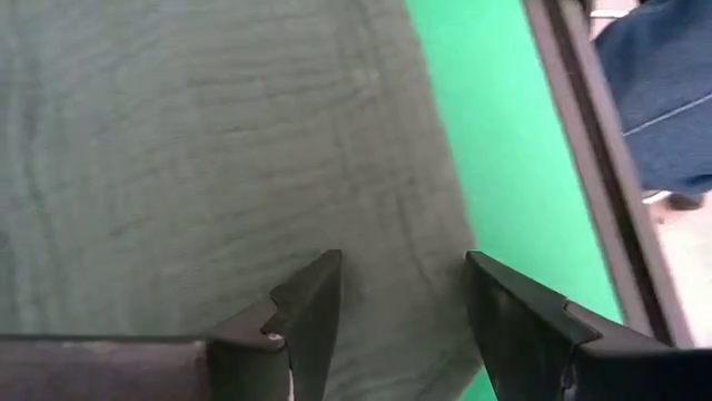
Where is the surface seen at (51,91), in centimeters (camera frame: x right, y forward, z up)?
(-10.5, 12.2, 3.9)

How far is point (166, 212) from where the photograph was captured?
0.12 m

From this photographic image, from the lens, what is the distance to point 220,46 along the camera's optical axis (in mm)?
123

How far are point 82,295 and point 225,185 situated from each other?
57 millimetres

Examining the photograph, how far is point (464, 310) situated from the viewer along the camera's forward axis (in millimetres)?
111

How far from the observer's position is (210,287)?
11.4cm

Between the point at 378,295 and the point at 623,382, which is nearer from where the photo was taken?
the point at 623,382

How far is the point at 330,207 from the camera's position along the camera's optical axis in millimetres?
116

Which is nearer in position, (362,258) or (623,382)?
(623,382)

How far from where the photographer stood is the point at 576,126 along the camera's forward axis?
0.13 meters

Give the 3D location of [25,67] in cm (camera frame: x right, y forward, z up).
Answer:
(-11.5, 12.3, 4.7)

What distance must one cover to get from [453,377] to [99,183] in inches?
5.15

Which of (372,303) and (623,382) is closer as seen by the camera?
(623,382)

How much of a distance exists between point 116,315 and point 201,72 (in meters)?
0.08

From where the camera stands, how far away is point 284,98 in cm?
12.1

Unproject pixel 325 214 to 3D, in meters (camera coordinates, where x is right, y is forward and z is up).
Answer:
(-0.011, 0.116, -0.003)

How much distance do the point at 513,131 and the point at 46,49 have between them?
0.542ft

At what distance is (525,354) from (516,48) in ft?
0.36

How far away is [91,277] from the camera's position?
115mm

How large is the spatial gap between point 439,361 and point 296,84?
0.10m

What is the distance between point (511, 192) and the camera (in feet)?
0.41
